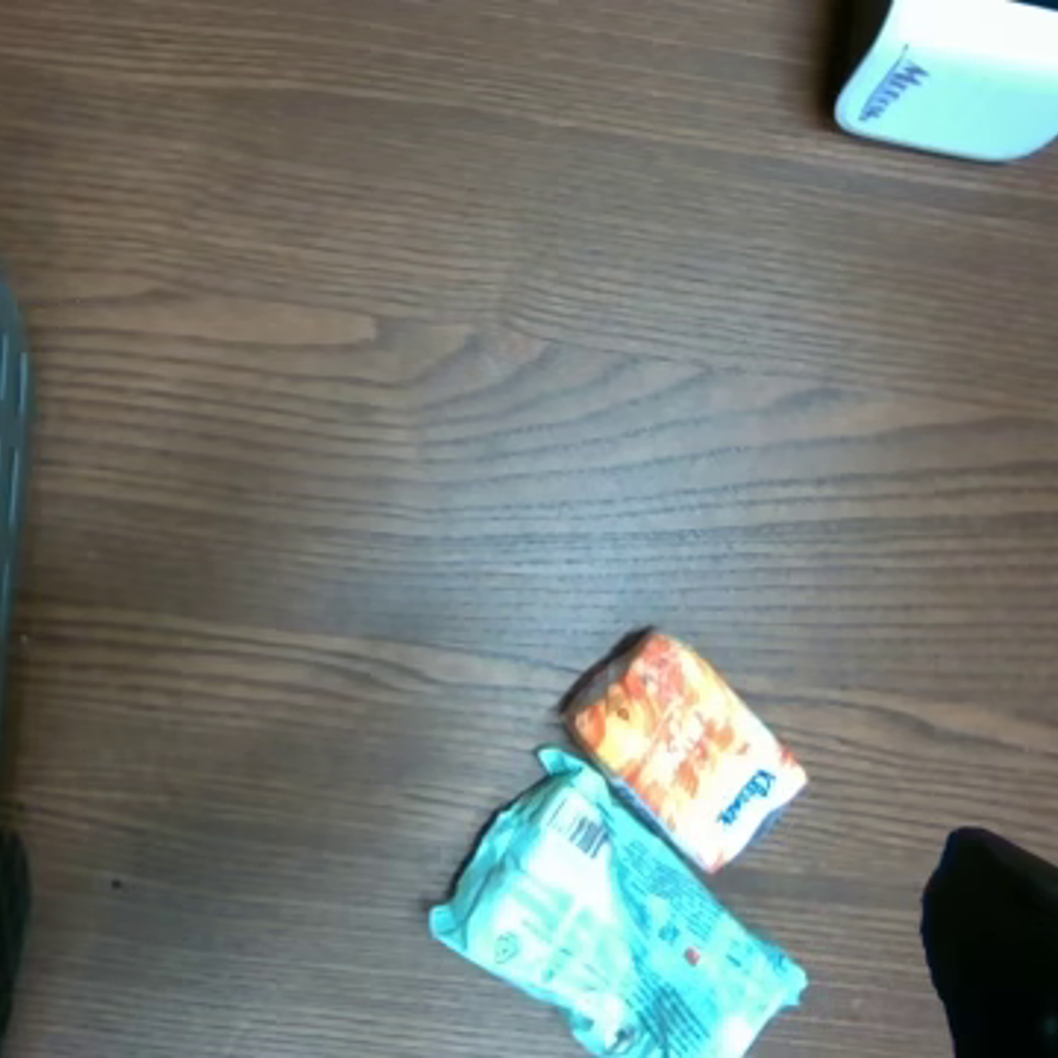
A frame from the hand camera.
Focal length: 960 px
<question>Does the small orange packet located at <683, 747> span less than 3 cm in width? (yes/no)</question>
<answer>No.</answer>
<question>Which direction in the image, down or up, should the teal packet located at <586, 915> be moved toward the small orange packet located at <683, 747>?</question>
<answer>up</answer>
